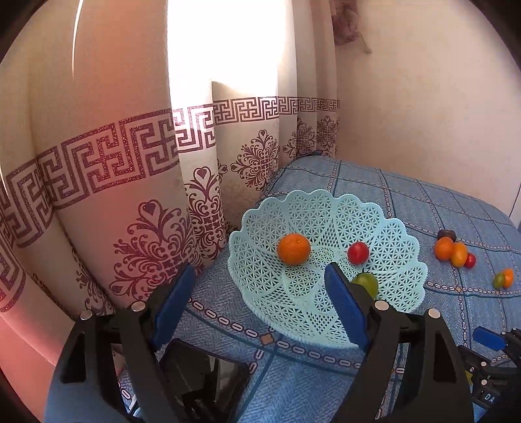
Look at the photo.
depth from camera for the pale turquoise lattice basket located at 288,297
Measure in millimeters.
I'd estimate 198 millimeters.
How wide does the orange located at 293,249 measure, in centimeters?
I'd put it at 4 centimeters.
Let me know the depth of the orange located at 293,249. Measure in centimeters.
22 centimeters.
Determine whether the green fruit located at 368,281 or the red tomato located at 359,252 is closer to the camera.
The green fruit is closer.
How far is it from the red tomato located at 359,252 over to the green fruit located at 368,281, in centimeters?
Estimated: 5 centimeters.
